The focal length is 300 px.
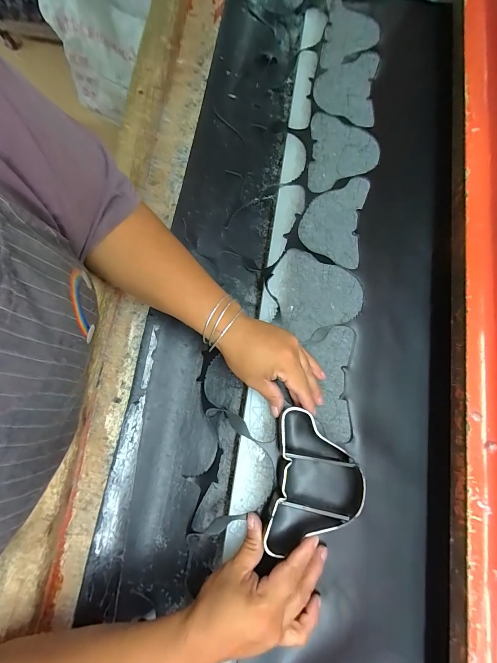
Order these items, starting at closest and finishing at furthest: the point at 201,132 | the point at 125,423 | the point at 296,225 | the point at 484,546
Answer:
the point at 484,546, the point at 125,423, the point at 296,225, the point at 201,132

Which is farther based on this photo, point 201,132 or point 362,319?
point 201,132

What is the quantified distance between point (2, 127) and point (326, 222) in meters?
0.347

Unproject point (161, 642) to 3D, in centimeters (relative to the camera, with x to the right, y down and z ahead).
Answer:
(-7.7, 27.5, 26.8)

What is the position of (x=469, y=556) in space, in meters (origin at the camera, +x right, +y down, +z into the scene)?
(0.202, 0.205, 0.276)

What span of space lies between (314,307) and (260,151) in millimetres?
271

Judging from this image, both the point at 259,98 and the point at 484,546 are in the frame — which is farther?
the point at 259,98

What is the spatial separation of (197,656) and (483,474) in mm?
308

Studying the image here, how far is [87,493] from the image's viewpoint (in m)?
0.354

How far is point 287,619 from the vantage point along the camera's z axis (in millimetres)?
293

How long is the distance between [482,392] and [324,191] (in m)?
0.314

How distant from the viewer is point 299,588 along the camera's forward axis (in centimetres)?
30.3

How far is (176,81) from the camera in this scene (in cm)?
45.4

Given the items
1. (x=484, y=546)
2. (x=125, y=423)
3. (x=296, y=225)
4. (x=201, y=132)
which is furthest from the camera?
(x=201, y=132)

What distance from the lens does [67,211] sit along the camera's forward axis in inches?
9.78

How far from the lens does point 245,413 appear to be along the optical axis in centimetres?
36.4

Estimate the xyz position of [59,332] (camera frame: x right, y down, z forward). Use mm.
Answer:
(-133, 0, 211)

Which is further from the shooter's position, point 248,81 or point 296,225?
point 248,81

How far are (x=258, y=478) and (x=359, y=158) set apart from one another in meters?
0.455

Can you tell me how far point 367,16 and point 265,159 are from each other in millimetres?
283

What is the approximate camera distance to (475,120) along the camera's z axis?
1.217 feet

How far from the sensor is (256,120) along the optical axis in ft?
1.550

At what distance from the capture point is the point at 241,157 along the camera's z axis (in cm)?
46.4
